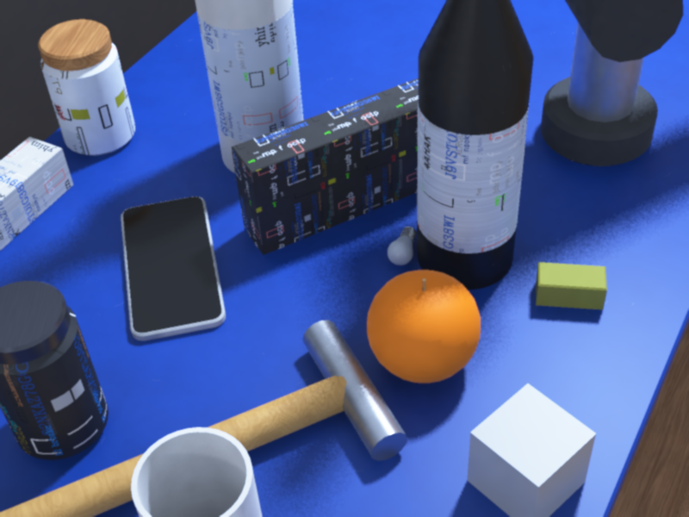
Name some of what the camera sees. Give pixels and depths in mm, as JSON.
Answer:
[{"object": "jar", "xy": [46, 374], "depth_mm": 609}, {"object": "phone", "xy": [170, 269], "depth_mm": 785}]

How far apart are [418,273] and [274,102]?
8.72 inches

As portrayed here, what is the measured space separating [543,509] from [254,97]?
39.9 cm

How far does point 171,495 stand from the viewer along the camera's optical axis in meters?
0.592

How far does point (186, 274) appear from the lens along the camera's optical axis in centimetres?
78.0

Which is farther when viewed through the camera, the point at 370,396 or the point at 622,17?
the point at 622,17

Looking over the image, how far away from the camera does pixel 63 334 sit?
24.02 inches

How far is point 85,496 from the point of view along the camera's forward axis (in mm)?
624

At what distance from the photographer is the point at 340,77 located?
97.4cm

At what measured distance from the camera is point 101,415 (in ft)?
2.212

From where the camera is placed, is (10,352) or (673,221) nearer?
(10,352)

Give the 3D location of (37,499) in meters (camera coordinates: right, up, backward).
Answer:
(-0.193, -0.151, -0.624)

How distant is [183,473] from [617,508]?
0.966 m

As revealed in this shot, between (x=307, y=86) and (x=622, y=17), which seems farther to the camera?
(x=307, y=86)

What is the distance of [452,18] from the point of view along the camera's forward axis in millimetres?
626

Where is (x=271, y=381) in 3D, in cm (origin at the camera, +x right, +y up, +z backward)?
(-5.2, -8.8, -71.2)

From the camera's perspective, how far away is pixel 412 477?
650 millimetres

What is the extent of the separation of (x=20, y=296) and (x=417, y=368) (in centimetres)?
25.9
